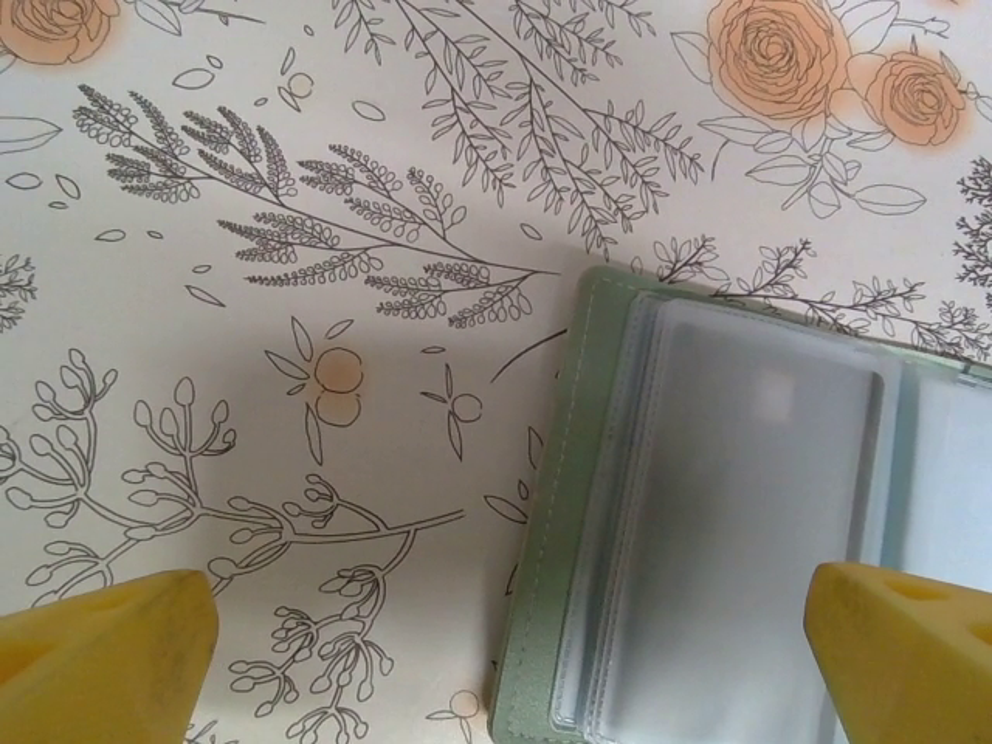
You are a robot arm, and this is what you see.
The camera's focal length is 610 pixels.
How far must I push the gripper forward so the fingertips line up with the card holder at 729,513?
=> 3 cm
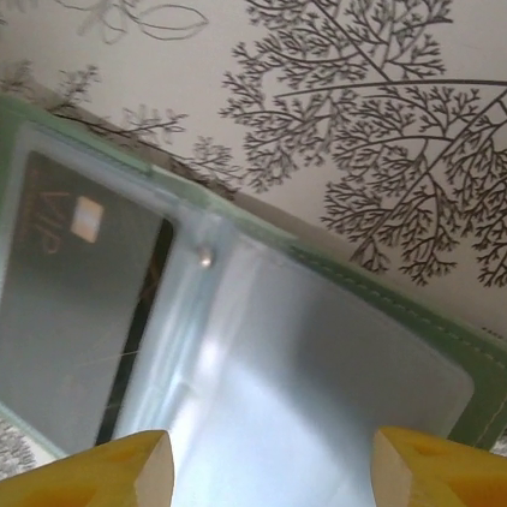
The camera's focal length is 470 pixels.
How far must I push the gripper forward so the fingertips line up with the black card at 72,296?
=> 5 cm
